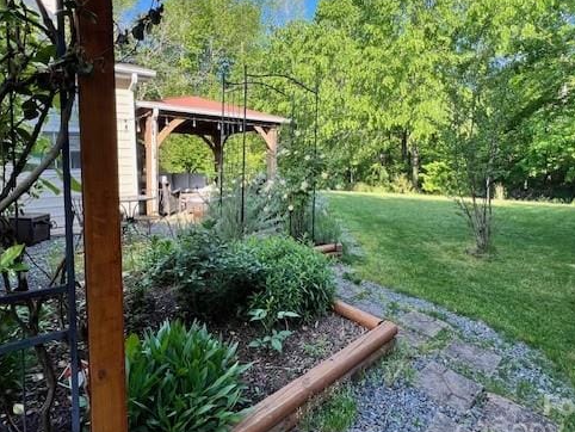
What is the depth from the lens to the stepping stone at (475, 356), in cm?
241.4
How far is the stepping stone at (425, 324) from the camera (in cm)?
282.6
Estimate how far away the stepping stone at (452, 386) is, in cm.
206.8
